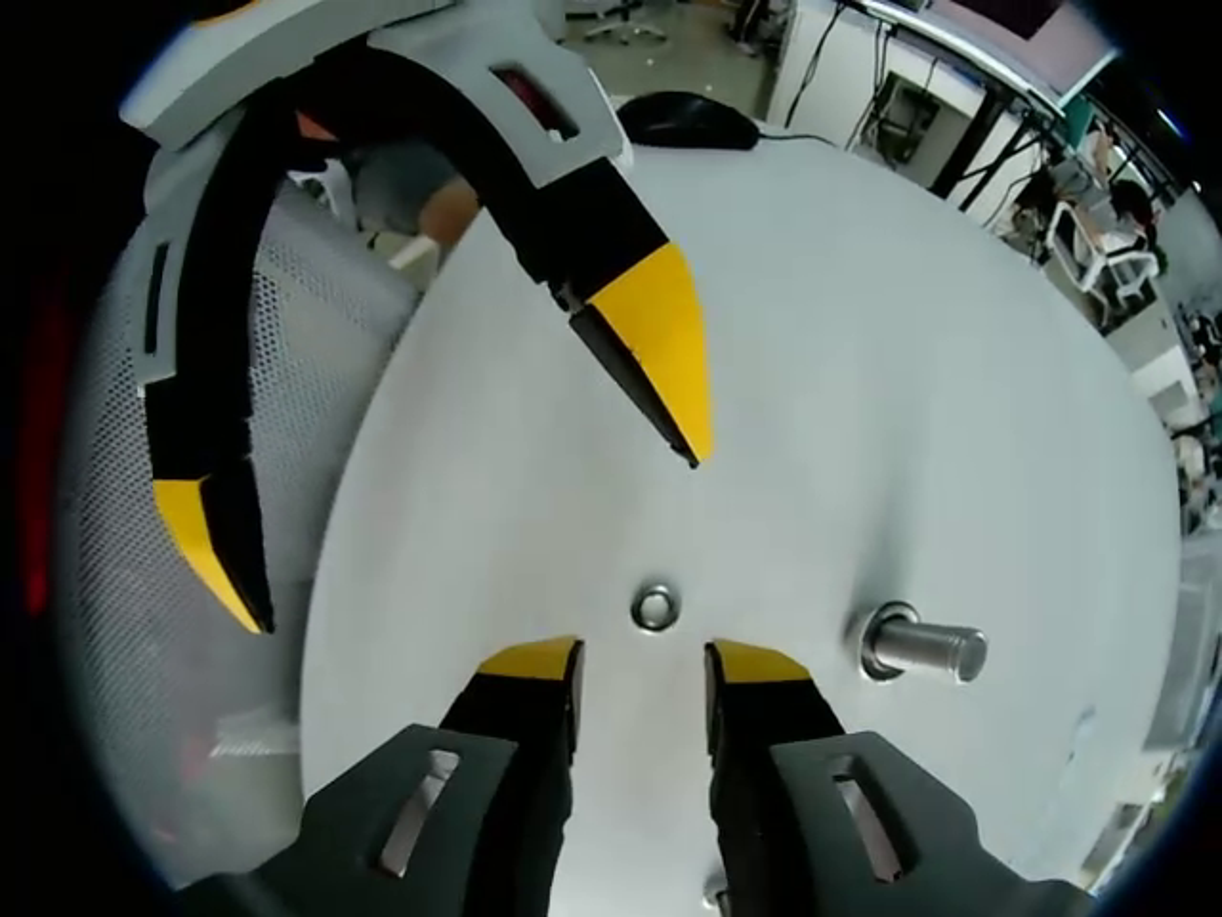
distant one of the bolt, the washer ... washer
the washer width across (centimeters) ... 2
